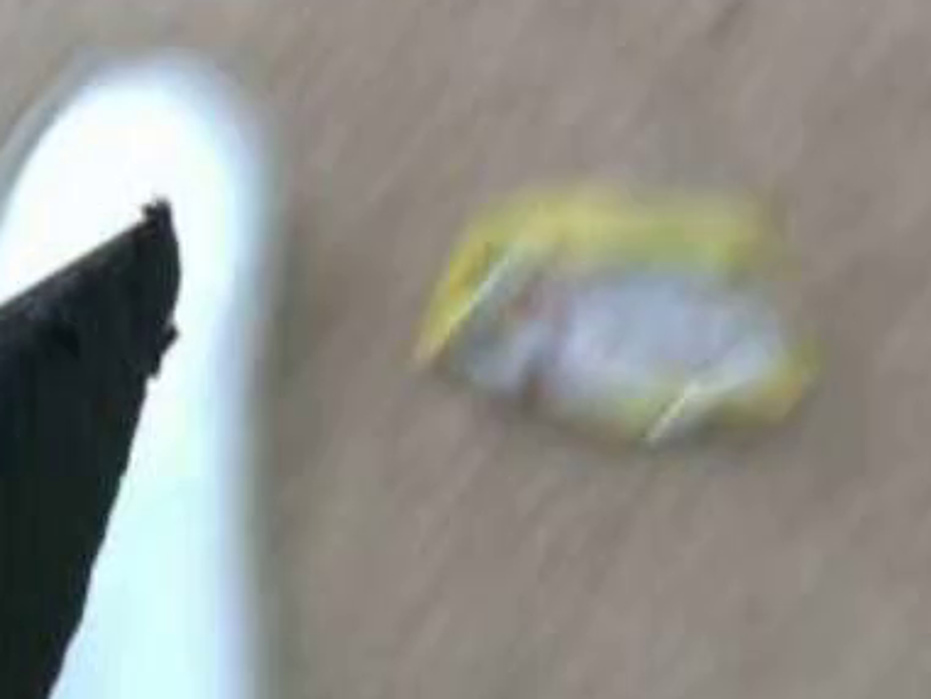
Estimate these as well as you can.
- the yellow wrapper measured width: 8.2 cm
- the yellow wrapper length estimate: 11.8 cm
